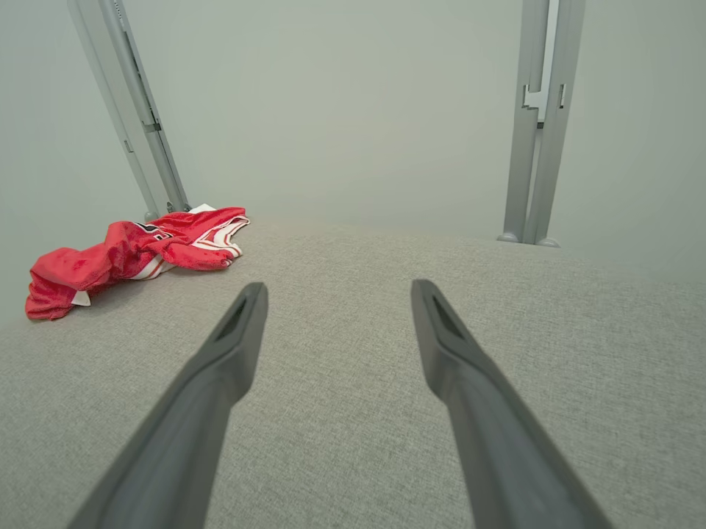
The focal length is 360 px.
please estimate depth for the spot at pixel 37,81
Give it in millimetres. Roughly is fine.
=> Roughly 798 millimeters.
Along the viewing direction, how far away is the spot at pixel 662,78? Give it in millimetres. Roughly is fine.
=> Roughly 508 millimeters.
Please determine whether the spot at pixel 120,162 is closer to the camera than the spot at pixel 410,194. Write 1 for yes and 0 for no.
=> 0
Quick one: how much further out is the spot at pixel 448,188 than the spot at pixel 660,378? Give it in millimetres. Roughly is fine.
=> Roughly 499 millimeters.
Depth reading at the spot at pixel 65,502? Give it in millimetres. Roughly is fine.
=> Roughly 216 millimeters.
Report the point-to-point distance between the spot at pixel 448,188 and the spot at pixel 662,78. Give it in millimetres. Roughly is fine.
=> Roughly 342 millimeters.
